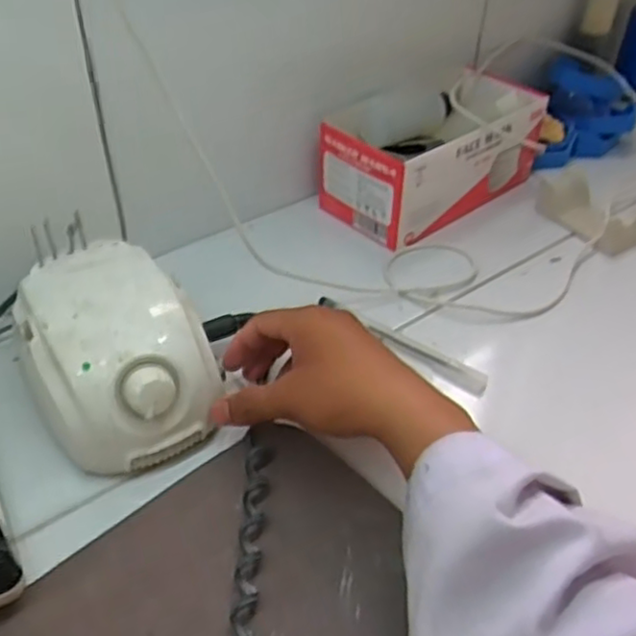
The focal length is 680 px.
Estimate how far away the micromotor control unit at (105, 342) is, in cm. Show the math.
Opposite edges: (77, 248), (158, 464)
Physical size ≈ 14.6 cm
Apparent size = sqrt((158 - 77)^2 + (464 - 248)^2) = 231 px
Distance from the camera = focal length * physical size / apparent size = 680 * 14.6 / 231 = 43.0 cm
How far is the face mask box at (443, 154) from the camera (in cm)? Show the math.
Opposite edges: (319, 205), (548, 97)
Physical size ≈ 23.7 cm
Apparent size = sqrt((548 - 319)^2 + (205 - 97)^2) = 253 px
Distance from the camera = focal length * physical size / apparent size = 680 * 23.7 / 253 = 63.7 cm
